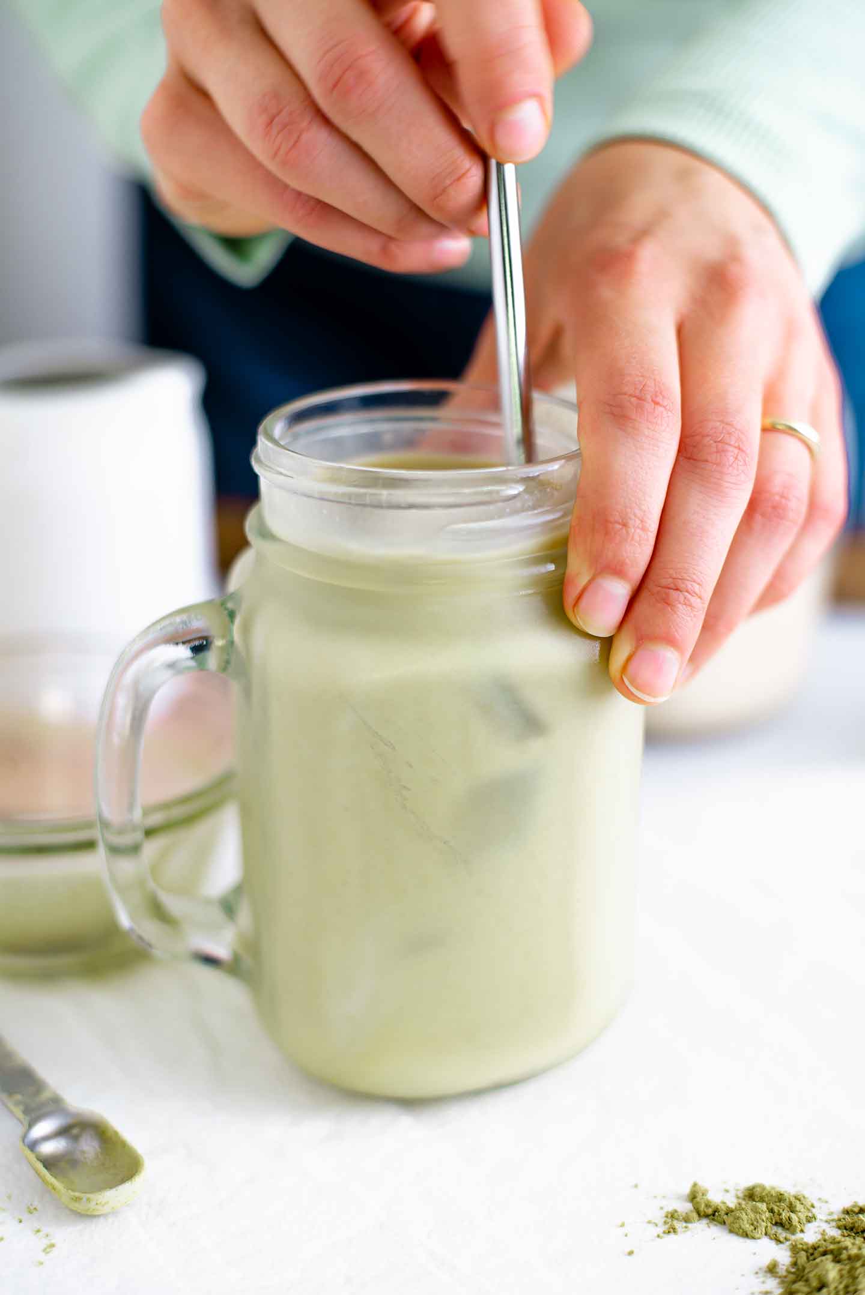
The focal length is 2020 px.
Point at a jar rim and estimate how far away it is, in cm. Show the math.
Pixel: (393, 479)
Endpoints: (258, 440), (574, 433)
Size in the image = sqrt((574 - 258)^2 + (440 - 433)^2) = 316 px
True size ≈ 6.3 cm
Depth = focal length * true size / size in the image = 2020 * 6.3 / 316 = 40.3 cm
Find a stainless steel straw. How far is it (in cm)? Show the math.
Pixel: (510, 308)
Endpoints: (500, 163), (521, 461)
Size in the image = sqrt((521 - 500)^2 + (461 - 163)^2) = 299 px
True size ≈ 5.9 cm
Depth = focal length * true size / size in the image = 2020 * 5.9 / 299 = 39.9 cm
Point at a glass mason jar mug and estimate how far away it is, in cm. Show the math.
Pixel: (403, 750)
Endpoints: (382, 388), (423, 1092)
Size in the image = sqrt((423 - 382)^2 + (1092 - 388)^2) = 705 px
True size ≈ 14.2 cm
Depth = focal length * true size / size in the image = 2020 * 14.2 / 705 = 40.7 cm
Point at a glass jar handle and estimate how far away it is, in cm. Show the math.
Pixel: (125, 793)
Endpoints: (161, 953), (163, 616)
Size in the image = sqrt((163 - 161)^2 + (953 - 616)^2) = 337 px
True size ≈ 7.1 cm
Depth = focal length * true size / size in the image = 2020 * 7.1 / 337 = 42.6 cm
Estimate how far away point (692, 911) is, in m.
0.49
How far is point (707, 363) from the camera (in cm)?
41.8
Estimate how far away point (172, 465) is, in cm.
63.2
